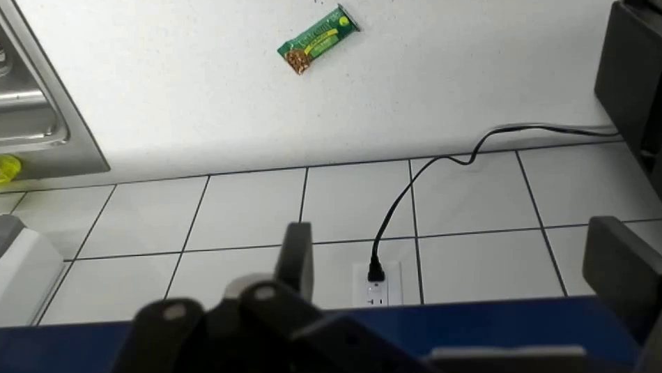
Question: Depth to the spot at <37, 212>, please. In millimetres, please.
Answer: It's 1039 millimetres away.

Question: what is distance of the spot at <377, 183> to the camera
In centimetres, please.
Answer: Its depth is about 94.7 centimetres.

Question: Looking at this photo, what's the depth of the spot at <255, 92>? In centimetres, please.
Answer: Around 91.2 centimetres.

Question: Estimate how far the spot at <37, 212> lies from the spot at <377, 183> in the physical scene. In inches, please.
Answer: approx 26.6 inches

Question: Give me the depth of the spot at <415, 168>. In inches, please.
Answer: It's 37.8 inches away.

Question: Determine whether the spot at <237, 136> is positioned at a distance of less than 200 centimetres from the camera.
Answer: Yes.

